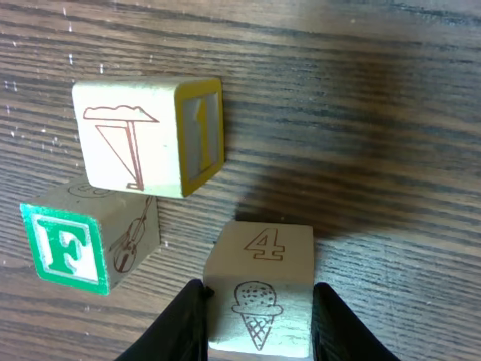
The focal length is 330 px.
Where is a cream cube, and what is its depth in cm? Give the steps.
Location: (259, 267)
Endpoints: (212, 288), (312, 292)
Size in the image = sqrt((312 - 212)**2 + (292 - 288)**2) = 100 px
Physical size ~ 2.7 cm
Distance from the camera = focal length * physical size / size in the image = 330 * 2.7 / 100 = 8.9 cm
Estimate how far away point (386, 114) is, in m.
0.094
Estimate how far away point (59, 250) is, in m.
0.105
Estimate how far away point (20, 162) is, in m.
0.139
